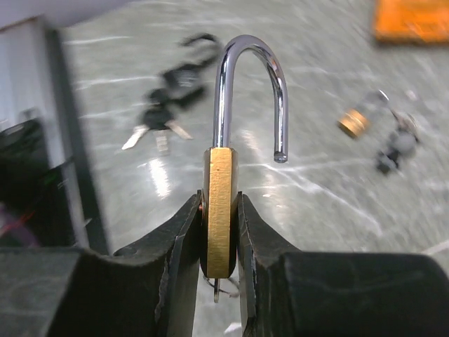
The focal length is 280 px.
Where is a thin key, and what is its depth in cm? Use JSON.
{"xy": [142, 129], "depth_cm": 38.3}
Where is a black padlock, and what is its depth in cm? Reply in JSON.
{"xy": [184, 86], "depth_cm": 36.6}
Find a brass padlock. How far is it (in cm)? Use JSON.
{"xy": [220, 189], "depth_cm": 11.1}
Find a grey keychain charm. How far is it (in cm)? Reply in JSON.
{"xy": [403, 140], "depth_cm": 32.3}
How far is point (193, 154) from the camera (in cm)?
36.7
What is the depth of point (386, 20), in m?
0.37
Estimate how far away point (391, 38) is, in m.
0.37
